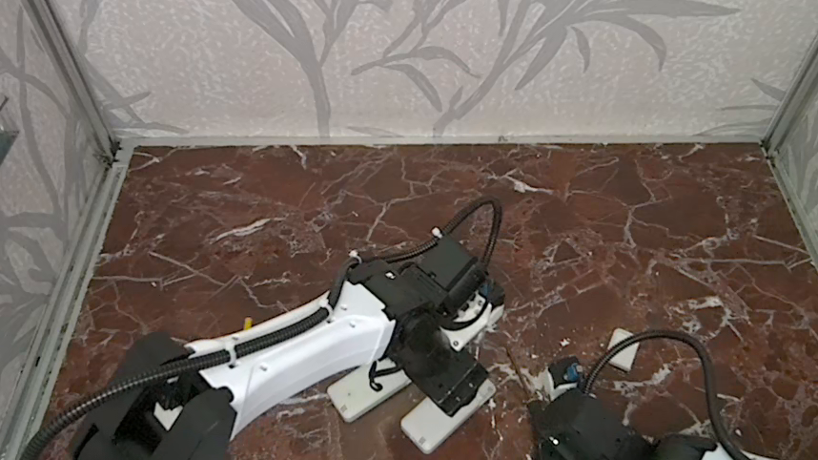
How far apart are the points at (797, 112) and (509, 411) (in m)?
0.74
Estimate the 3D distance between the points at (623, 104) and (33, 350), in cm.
103.8
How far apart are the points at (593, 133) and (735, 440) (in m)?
0.59
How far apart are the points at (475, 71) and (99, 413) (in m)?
0.85
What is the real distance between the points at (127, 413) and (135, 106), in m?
0.86
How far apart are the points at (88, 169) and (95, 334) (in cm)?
36.5
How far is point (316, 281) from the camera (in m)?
1.06
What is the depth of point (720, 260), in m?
1.10
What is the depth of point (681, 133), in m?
1.30
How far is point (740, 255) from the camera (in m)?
1.10
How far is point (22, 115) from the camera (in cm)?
104.7
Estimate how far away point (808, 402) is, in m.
0.94
